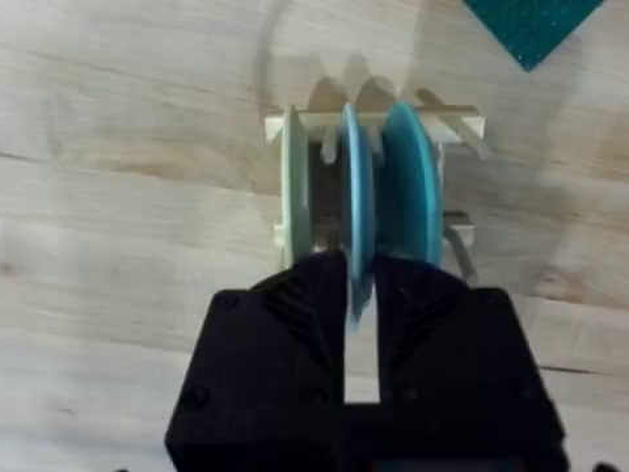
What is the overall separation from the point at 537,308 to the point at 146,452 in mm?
338

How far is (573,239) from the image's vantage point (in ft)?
0.994

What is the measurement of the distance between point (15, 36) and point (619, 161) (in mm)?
364

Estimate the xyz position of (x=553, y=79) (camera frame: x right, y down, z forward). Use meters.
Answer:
(0.138, -0.091, 0.265)

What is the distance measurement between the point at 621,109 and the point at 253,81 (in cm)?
21.7

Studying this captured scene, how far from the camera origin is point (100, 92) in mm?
296

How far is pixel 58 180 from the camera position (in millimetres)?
322

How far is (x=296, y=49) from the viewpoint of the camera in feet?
0.897

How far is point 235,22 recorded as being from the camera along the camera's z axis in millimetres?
271

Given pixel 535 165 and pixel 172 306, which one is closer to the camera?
pixel 535 165

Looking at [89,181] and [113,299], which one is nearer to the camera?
[89,181]

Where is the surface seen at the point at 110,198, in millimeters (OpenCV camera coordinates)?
(-131, -24, 324)

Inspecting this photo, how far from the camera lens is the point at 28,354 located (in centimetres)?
38.5

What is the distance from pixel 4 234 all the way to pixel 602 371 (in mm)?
436

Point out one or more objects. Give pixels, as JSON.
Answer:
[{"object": "sky-blue plate", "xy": [357, 171]}, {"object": "teal plate", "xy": [410, 177]}]

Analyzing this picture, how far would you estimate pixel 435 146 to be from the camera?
27.9 centimetres

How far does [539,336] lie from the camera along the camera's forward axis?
0.336m
